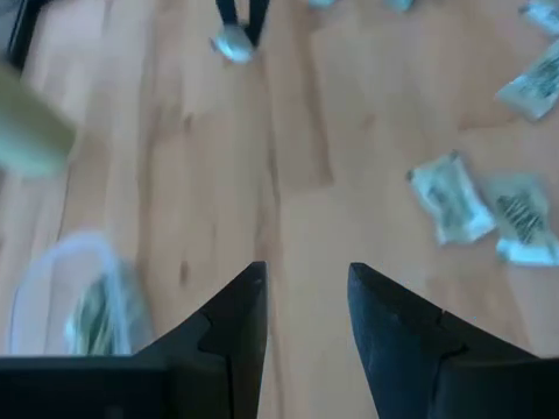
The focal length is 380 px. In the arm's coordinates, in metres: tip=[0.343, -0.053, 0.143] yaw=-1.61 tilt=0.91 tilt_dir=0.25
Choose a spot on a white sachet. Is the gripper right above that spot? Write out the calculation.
White sachet: pixel (440, 182)
Going straight down, the gripper lands at: (372, 350)
Error right in the picture ≈ 0.056 m
Error up in the picture ≈ 0.097 m
Picture right, in the arm's axes = (cos(yaw), sin(yaw)) = (cos(-1.61), sin(-1.61)) = (-0.039, -0.999)
Picture up, in the arm's axes = (-sin(yaw), cos(yaw)) = (0.999, -0.039)
Move = error right × picture right + error up × picture up = 0.056 × (-0.039, -0.999) + 0.097 × (0.999, -0.039) = (0.095, -0.060) m
Target = tip + move = (0.343, -0.053) + (0.095, -0.060) = (0.438, -0.113) m
Length of the move = √(0.095² + (-0.060)²) = 0.112 m
Lined up (within 0.02 m)? 0.112 ≥ 0.02, so no
